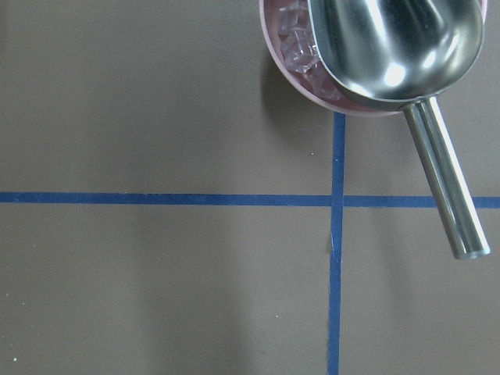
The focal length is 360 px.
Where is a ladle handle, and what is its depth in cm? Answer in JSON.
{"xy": [427, 128], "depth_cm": 21.1}
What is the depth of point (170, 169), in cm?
32.1
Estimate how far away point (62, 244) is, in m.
0.330
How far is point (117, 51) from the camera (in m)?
0.317
